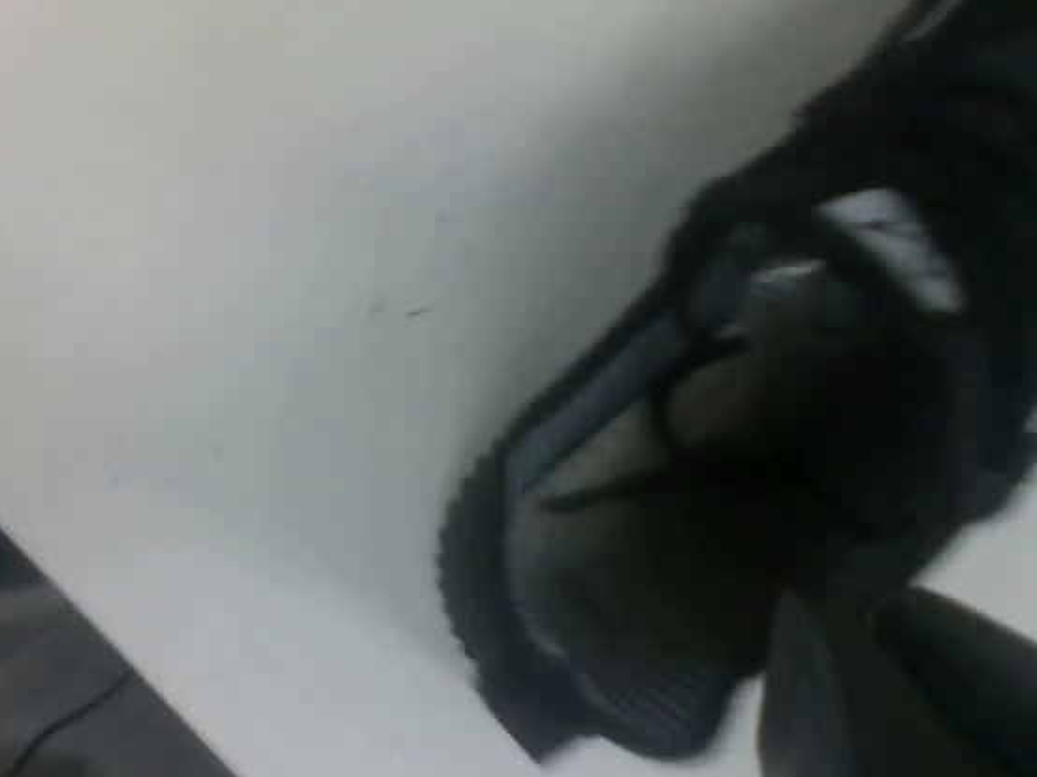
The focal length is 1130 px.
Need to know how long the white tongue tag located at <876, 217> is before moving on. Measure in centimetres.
Estimated 3.4 centimeters.
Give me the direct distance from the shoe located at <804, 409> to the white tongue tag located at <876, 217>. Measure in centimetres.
Approximately 4.6 centimeters.
